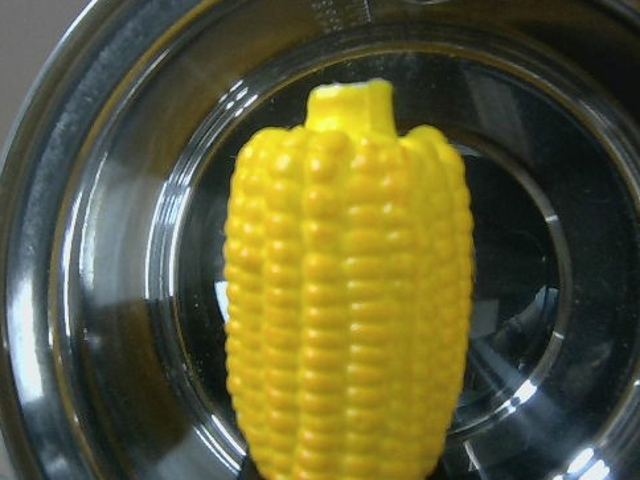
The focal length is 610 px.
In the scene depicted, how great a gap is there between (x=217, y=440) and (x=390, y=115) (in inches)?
6.36

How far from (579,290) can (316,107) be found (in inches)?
6.01

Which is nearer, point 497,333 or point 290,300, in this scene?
point 290,300

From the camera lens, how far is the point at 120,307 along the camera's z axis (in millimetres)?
211

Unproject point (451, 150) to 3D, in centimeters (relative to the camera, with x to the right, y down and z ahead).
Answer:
(2.6, -1.8, 12.2)

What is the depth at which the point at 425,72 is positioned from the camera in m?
0.23

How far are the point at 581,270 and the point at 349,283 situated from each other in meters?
0.15

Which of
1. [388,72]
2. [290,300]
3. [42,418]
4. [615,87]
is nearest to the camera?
[290,300]

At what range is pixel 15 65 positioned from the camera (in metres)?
0.31

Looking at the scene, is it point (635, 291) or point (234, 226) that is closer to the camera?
point (234, 226)

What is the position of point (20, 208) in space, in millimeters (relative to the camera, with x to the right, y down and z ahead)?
(-84, -9, 169)

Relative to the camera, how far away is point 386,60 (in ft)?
0.74

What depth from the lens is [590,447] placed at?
21.5 centimetres

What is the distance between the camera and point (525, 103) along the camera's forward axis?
0.22 m

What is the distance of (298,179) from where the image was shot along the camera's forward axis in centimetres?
10.9

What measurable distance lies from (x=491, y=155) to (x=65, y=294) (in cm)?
16.0

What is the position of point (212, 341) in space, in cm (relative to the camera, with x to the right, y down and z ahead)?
(-4.4, 4.1, 24.7)

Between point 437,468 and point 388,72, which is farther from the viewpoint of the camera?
point 388,72

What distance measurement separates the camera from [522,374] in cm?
24.0

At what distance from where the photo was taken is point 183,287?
9.53 inches

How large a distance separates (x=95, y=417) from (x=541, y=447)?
157mm

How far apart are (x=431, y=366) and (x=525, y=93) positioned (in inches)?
5.31

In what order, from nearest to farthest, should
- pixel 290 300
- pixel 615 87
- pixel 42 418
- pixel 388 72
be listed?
pixel 290 300 < pixel 42 418 < pixel 615 87 < pixel 388 72
